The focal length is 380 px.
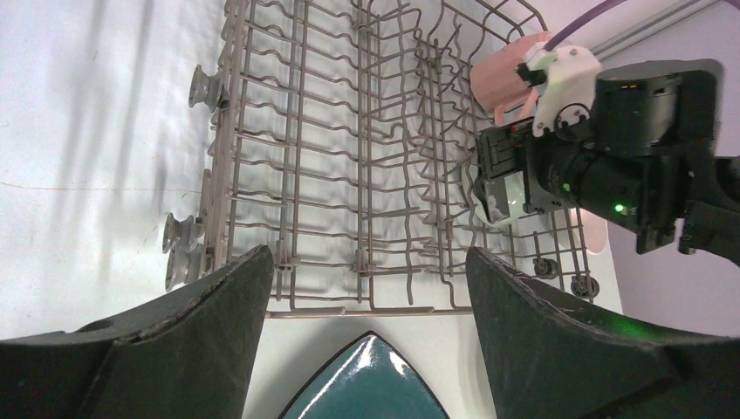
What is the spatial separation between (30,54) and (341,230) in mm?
279

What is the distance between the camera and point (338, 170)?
1.305 ft

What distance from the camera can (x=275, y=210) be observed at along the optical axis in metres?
0.348

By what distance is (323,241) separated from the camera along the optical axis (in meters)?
0.371

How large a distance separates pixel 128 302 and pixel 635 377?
31.0 cm

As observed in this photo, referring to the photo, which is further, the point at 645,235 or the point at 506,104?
the point at 506,104

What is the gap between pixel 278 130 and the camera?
36.7cm

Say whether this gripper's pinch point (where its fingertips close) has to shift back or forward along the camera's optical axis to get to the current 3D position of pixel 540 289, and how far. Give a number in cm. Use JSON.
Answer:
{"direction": "back", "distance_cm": 5.2}

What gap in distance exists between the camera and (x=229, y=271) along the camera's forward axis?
0.114 m

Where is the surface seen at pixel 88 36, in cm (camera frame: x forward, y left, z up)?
(29.3, 22.4, 13.8)

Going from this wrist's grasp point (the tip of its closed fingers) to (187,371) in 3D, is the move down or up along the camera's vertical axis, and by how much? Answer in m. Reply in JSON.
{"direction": "down", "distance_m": 0.018}

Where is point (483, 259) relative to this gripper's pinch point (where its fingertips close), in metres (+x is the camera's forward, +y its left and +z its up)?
(-0.022, -0.040, 0.001)

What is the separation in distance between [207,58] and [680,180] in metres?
0.390

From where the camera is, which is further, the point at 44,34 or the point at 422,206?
the point at 422,206

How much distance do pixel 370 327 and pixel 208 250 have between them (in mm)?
203

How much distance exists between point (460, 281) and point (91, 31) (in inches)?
17.28

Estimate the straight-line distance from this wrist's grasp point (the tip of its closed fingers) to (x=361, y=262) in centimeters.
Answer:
23.5

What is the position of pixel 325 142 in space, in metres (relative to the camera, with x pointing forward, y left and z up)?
(0.396, 0.050, 0.071)

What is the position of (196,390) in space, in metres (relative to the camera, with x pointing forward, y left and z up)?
(0.087, 0.041, -0.042)

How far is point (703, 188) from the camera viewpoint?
0.237 metres

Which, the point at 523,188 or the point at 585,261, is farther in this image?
the point at 585,261

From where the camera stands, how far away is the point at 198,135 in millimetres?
324

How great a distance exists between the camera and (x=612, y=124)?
0.851ft

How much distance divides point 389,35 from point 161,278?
39.0 centimetres

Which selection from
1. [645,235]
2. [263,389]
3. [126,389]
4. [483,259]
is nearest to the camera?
[126,389]

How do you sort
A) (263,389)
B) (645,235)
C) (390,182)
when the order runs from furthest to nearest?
(390,182), (263,389), (645,235)

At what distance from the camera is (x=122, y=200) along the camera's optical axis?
283 millimetres
